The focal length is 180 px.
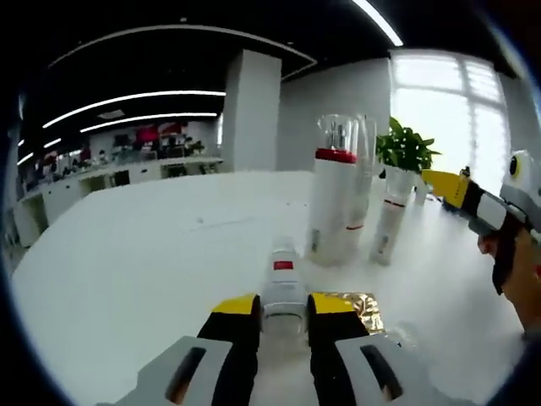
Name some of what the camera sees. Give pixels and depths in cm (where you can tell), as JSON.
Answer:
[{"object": "smaller white tube", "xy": [387, 224], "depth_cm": 19.5}, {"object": "tall white bottle", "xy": [332, 203], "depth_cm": 19.1}, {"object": "potted green plant", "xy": [403, 151], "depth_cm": 62.7}, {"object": "small clear bottle", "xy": [283, 288]}, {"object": "white table", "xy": [144, 270], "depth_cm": 15.7}]

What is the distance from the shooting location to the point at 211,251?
0.217 m

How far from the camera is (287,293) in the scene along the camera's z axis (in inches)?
3.96

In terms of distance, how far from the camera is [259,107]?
244.6 centimetres

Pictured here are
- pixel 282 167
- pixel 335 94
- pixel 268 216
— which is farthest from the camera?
pixel 282 167

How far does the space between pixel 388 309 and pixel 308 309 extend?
0.106 metres

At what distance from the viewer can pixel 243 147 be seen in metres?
2.551

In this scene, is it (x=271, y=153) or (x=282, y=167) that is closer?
(x=271, y=153)

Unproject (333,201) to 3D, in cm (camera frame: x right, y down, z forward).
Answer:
(6.0, -1.2, 19.1)

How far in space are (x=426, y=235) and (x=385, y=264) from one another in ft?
0.665

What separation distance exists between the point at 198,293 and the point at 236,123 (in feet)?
8.791

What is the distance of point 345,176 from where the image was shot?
0.182m

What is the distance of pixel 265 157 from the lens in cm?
280.7

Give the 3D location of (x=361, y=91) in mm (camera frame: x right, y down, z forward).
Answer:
(1210, -1783, 1994)

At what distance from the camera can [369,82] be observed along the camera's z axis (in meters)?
1.832

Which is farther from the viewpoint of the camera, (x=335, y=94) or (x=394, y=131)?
(x=335, y=94)

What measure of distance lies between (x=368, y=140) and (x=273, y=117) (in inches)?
111.11

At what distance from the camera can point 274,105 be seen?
2546 millimetres
